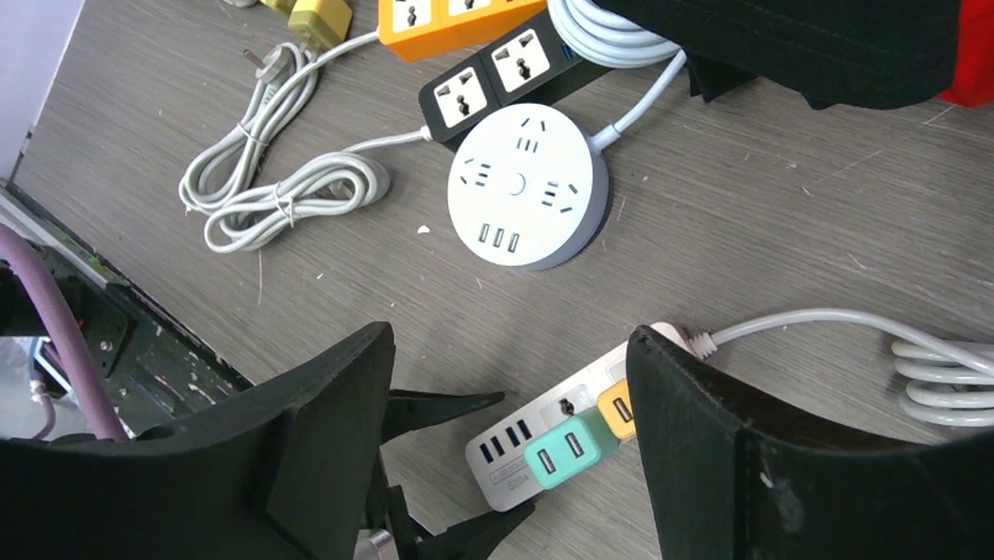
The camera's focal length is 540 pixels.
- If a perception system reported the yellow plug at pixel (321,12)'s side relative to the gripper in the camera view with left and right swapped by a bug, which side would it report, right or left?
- right
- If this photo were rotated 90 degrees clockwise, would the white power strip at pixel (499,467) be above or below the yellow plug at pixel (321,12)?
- below
